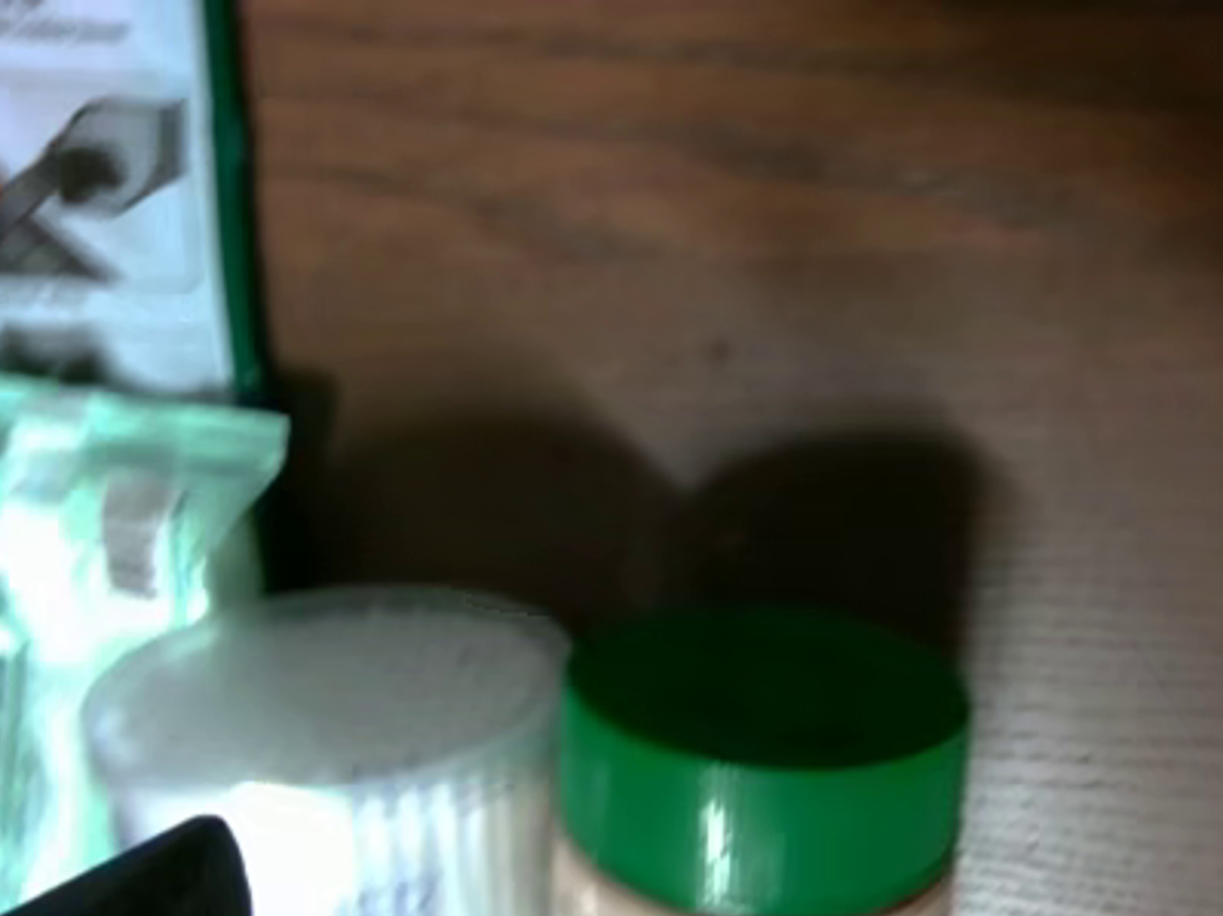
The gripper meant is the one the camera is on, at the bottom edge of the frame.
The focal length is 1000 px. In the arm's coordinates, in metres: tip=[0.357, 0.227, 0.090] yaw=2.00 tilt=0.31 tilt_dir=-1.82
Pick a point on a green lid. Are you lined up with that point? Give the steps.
Green lid: at (767, 721)
Going straight down, the gripper lands at: (821, 712)
Error right in the picture ~ -0.008 m
Error up in the picture ~ -0.002 m
Picture right, in the arm's axes = (cos(yaw), sin(yaw)) = (cos(2.00), sin(2.00)) = (-0.416, 0.909)
Picture up, in the arm's axes = (-sin(yaw), cos(yaw)) = (-0.909, -0.416)
Move = error right * picture right + error up * picture up = -0.008 * (-0.416, 0.909) + (-0.002) * (-0.909, -0.416) = (0.005, -0.006) m
Target = tip + move = (0.357, 0.227) + (0.005, -0.006) = (0.362, 0.221) m
Distance to move = sqrt(0.005**2 + (-0.006)**2) = 0.008 m
Lined up (within 0.02 m)? 0.008 < 0.02, so yes
